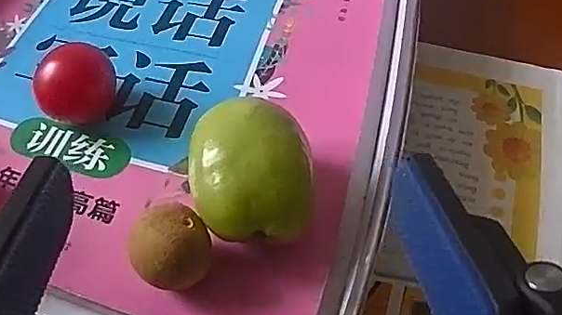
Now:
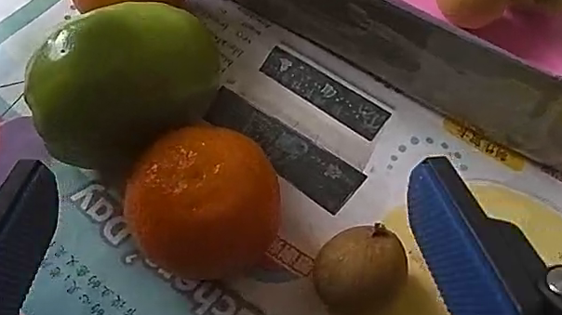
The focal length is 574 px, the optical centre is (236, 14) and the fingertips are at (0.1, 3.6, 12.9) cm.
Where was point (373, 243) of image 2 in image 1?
out of view
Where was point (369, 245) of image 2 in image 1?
out of view
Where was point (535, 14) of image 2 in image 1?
[267, 244]
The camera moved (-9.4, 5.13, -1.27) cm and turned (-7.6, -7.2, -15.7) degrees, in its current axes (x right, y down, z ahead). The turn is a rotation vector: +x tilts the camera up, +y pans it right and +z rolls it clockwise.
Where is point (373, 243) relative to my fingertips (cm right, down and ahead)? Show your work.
Match in image 1: out of view, so can't triangulate
Estimated depth ≈ 12.6 cm
Right of the camera ≈ 3.3 cm
Down from the camera ≈ 5.5 cm
Offset = (right, down, depth) - fingertips = (3.3, 5.5, 12.6) - (0.1, 3.6, 12.9) = (3.2, 1.9, -0.3) cm
Between the fingers? maybe
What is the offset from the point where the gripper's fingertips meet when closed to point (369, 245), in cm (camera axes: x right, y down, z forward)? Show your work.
Match in image 1: out of view, so can't triangulate
Estimated depth ≈ 12.5 cm
Right of the camera ≈ 3.1 cm
Down from the camera ≈ 5.5 cm
Offset = (right, down, depth) - fingertips = (3.1, 5.5, 12.5) - (0.1, 3.6, 12.9) = (3.0, 1.9, -0.4) cm
Between the fingers? maybe
